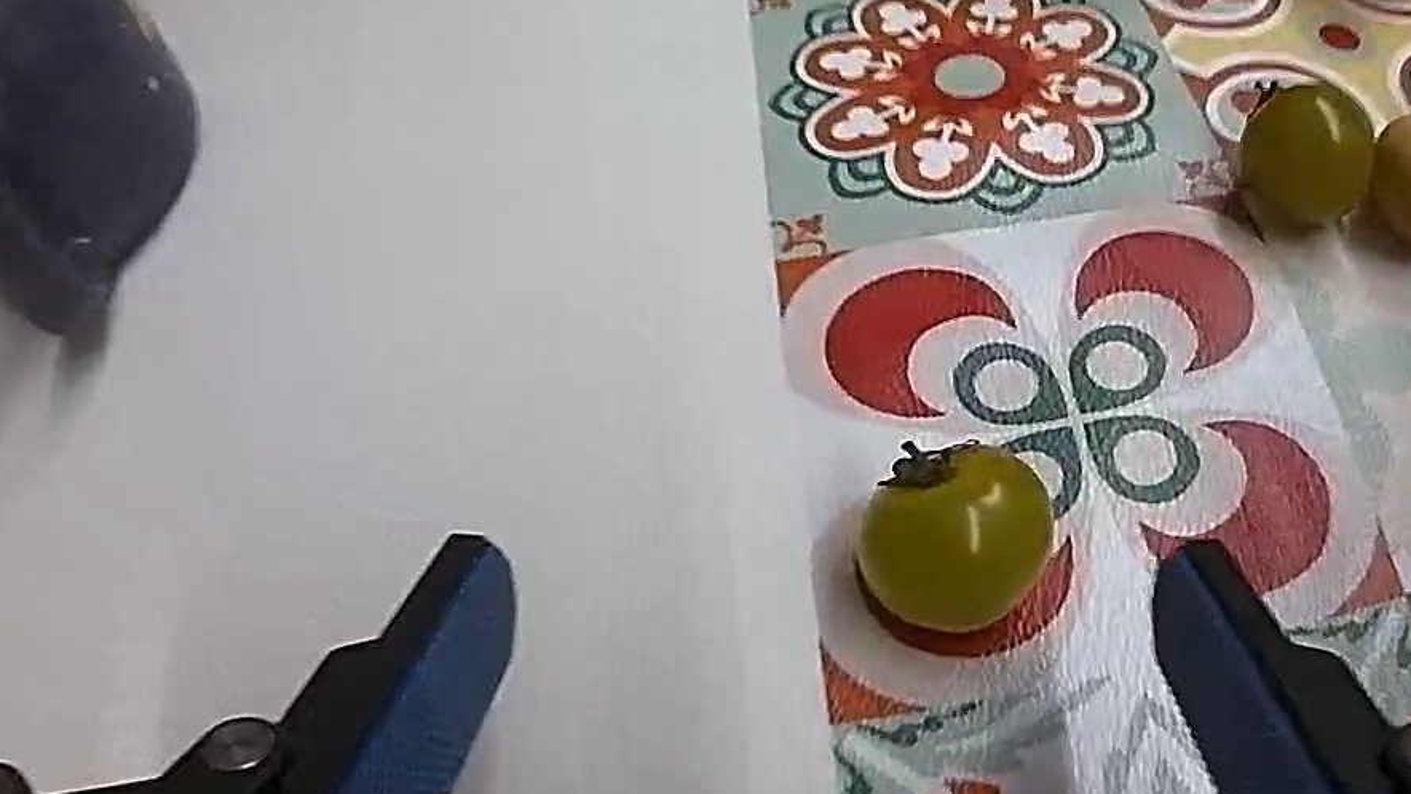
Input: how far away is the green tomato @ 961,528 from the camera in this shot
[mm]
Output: 137 mm
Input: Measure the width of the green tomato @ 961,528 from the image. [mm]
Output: 27 mm
